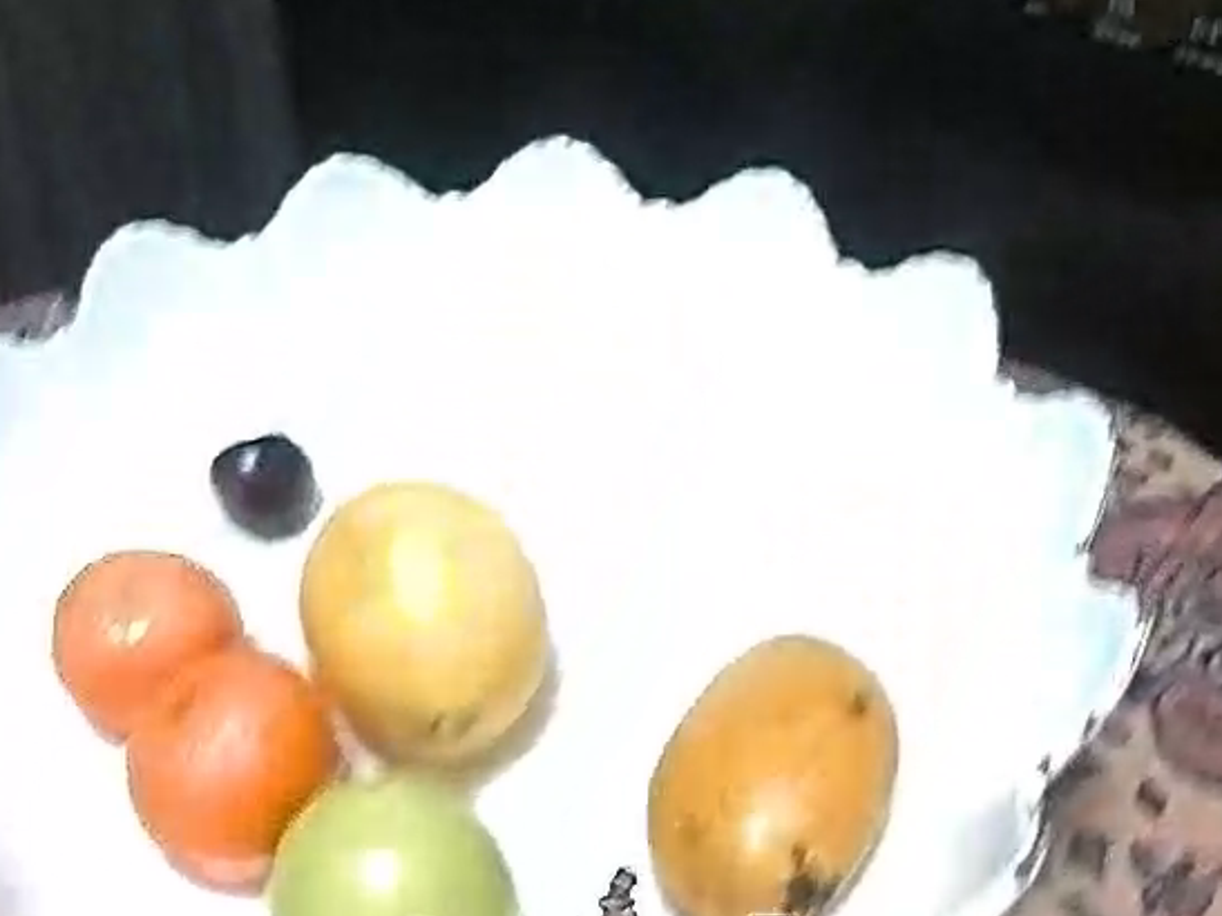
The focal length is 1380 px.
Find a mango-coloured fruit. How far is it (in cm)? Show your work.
Location: (776, 776)
Endpoints: (675, 727), (870, 858)
Size in the image = sqrt((870 - 675)**2 + (858 - 727)**2) = 235 px
True size ~ 4.6 cm
Depth = focal length * true size / size in the image = 1380 * 4.6 / 235 = 27.0 cm
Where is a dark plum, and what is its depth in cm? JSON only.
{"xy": [262, 481], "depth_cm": 34.9}
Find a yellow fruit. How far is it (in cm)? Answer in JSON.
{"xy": [418, 619], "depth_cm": 27.7}
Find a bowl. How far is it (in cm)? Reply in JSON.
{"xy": [800, 358], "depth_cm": 35.1}
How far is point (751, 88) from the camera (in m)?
0.480
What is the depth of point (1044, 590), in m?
0.275
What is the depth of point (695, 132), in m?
0.509
